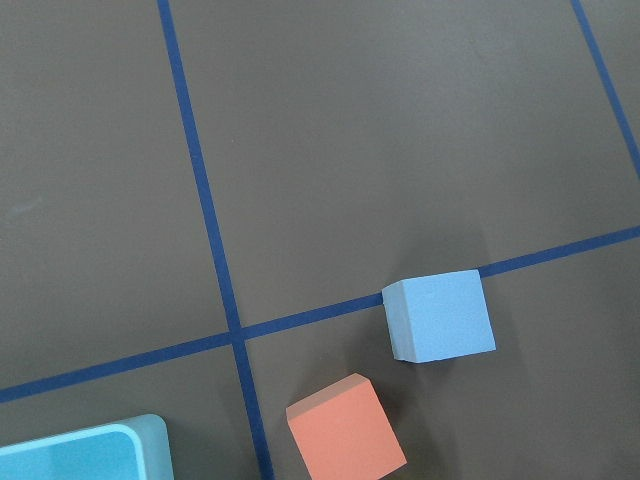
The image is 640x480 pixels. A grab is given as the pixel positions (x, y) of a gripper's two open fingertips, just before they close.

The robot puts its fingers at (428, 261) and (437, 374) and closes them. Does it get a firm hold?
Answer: Yes

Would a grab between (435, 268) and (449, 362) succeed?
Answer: Yes

